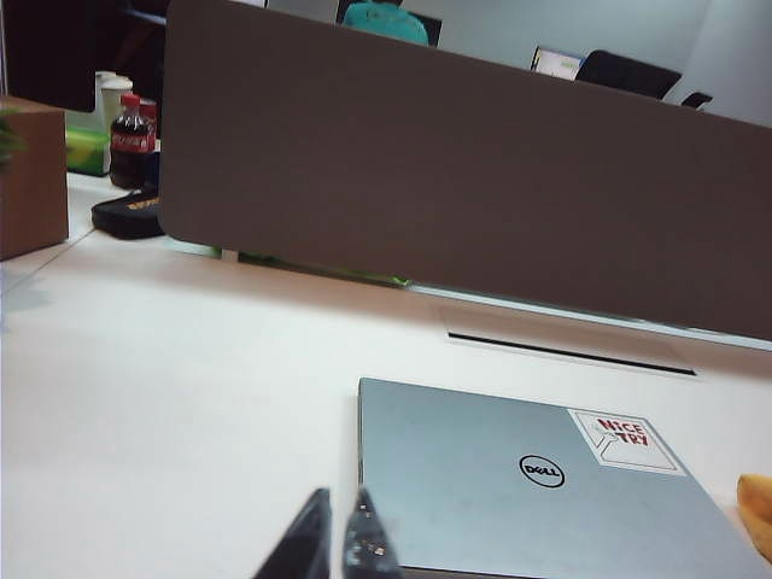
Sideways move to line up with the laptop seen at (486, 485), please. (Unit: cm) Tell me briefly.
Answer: Should be 8.2 cm right.
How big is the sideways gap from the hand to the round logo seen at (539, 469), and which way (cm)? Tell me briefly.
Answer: Just about 13.5 cm right.
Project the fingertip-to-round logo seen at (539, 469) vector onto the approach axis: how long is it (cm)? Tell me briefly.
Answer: 29.0 cm along the approach axis.
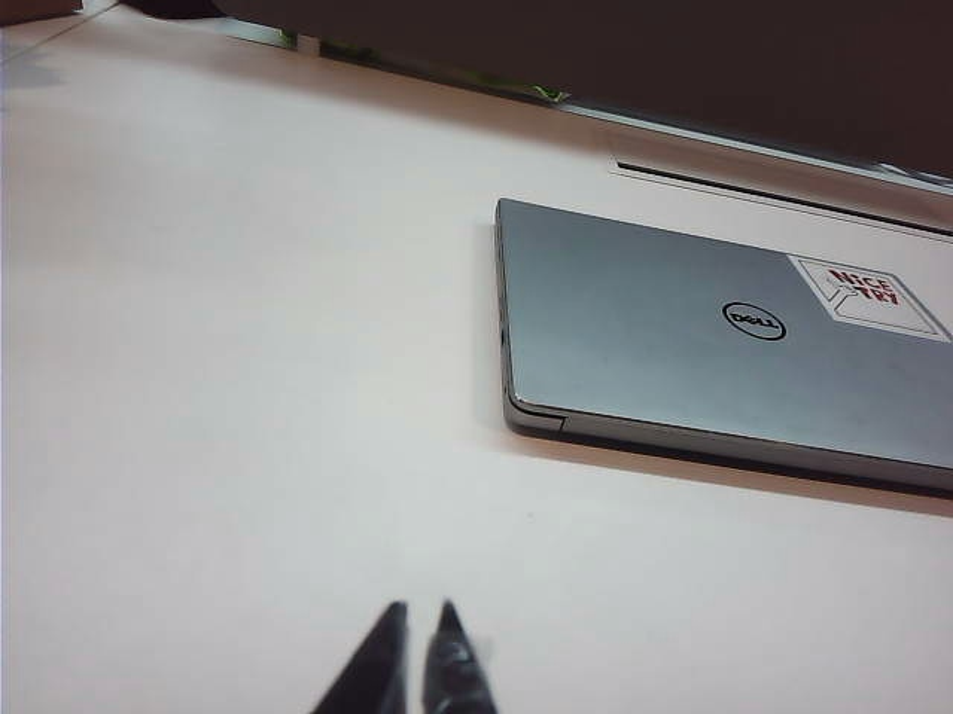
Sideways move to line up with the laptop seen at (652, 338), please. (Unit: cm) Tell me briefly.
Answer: Should be 10.1 cm right.
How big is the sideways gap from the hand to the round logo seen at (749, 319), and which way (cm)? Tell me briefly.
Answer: Just about 17.2 cm right.
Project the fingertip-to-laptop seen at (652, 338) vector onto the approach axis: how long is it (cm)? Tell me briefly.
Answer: 28.3 cm along the approach axis.
